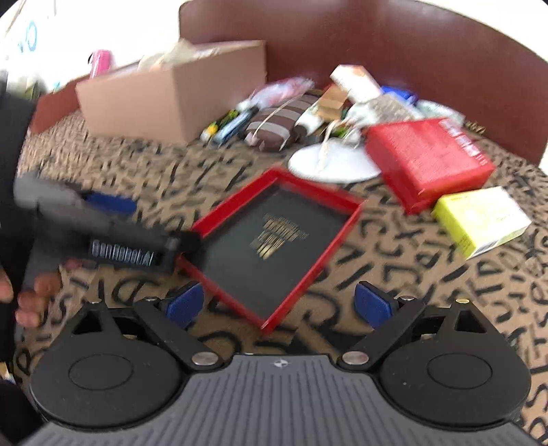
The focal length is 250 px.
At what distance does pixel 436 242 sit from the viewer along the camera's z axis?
205 millimetres

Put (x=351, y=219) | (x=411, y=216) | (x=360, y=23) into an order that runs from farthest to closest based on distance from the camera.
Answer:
(x=360, y=23) > (x=411, y=216) > (x=351, y=219)

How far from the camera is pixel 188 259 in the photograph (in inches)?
7.62

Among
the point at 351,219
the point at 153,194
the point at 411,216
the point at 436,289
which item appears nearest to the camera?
the point at 436,289

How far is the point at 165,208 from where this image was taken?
23.8 centimetres

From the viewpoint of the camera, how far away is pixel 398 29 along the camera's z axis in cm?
32.2

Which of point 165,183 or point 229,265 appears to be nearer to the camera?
point 229,265

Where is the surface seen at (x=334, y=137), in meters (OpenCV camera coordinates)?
(0.068, -0.108, 0.308)

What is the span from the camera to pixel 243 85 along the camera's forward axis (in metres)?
0.412

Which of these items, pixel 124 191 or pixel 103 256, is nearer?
pixel 103 256

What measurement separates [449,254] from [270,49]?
484mm

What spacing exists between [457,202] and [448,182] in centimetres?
2.3

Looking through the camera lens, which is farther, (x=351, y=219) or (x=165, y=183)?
(x=165, y=183)

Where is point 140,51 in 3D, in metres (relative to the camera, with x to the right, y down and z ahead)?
(-0.404, -0.491, 0.530)

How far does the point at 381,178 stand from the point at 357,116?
0.084m

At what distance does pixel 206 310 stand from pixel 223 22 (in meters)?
0.560

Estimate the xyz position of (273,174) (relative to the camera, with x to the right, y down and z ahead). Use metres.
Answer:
(-0.008, -0.049, 0.264)

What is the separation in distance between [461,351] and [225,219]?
206 mm

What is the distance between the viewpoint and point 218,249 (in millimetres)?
202

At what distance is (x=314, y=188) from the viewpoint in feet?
0.801

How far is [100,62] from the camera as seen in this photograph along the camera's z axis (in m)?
0.529

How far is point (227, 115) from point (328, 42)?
0.797ft

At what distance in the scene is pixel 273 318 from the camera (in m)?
0.148
